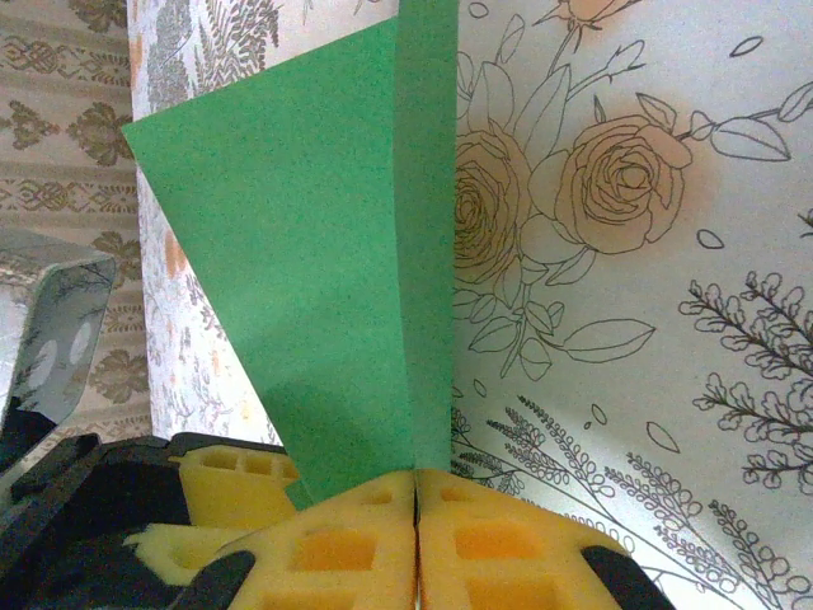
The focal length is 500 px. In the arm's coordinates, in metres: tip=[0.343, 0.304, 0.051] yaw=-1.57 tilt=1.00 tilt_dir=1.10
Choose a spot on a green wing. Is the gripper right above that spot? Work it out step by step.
Green wing: at (305, 256)
Where the gripper would land: (544, 451)
Gap right in the image ≈ -0.030 m
Gap up in the image ≈ 0.046 m
Image right, in the arm's axes = (cos(yaw), sin(yaw)) = (cos(-1.57), sin(-1.57)) = (0.001, -1.000)
Image up, in the arm's axes = (-sin(yaw), cos(yaw)) = (1.000, 0.001)
Move = gap right × image right + gap up × image up = -0.030 × (0.001, -1.000) + 0.046 × (1.000, 0.001) = (0.046, 0.030) m
Goal = tip + move = (0.343, 0.304) + (0.046, 0.030) = (0.389, 0.334) m
Length of the move = √(0.046² + 0.030²) = 0.055 m
Lined up (within 0.02 m)? 0.055 ≥ 0.02, so no
